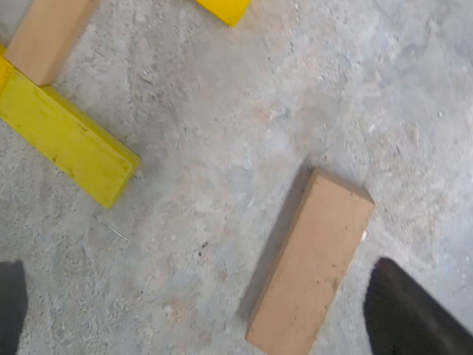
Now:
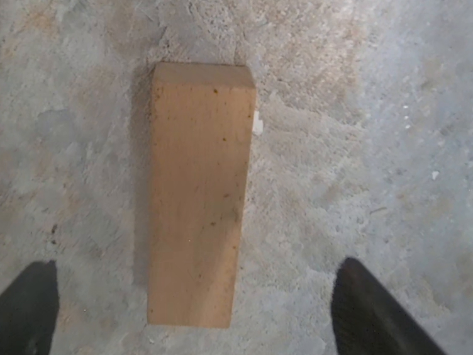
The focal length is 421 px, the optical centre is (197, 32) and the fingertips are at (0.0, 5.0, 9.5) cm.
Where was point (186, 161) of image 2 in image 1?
[316, 231]
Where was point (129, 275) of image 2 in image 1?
[236, 304]
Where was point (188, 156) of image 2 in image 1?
[319, 228]
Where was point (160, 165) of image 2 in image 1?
[299, 226]
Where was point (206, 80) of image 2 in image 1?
[345, 187]
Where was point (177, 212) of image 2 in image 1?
[297, 263]
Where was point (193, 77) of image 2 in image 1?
[337, 182]
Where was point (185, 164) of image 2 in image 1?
[315, 233]
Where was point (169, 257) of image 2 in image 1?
[279, 294]
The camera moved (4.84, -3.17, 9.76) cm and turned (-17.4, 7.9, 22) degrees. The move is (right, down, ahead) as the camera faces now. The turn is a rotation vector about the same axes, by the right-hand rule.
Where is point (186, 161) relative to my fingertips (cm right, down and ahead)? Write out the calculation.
Match in image 1: (316, 231)
Lens distortion: small, but non-square pixels can throw off triangulation
Depth ≈ 12.4 cm
Right of the camera ≈ -0.3 cm
Down from the camera ≈ 3.5 cm
Offset = (right, down, depth) - fingertips = (-0.3, 3.5, 12.4) - (0.0, 5.0, 9.5) = (-0.3, -1.5, 2.9) cm
Would closing now pinch that exact spot? no
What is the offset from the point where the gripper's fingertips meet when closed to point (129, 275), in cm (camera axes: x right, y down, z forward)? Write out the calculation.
Match in image 1: (236, 304)
Lens distortion: small
With the camera's turn undone = (236, 304) rotated by (17.4, -7.9, -22) degrees = (241, 130)
Disparity in y = 130 - 275 = -145 px
Pixels from centre = 130 - 32 = 98 px
Depth = (focal length × move down - pixels from centre × move ahead) / disparity = (421 × (-3.17) - 98 × 9.76) / (-145) = (-1334.57 - 956.48) / (-145) = -2291.05 / (-145) = 15.8 cm
Right of the camera ≈ -2.5 cm
Down from the camera ≈ 8.5 cm
Offset = (right, down, depth) - fingertips = (-2.5, 8.5, 15.8) - (0.0, 5.0, 9.5) = (-2.5, 3.5, 6.3) cm
Would closing now pinch that exact spot? no
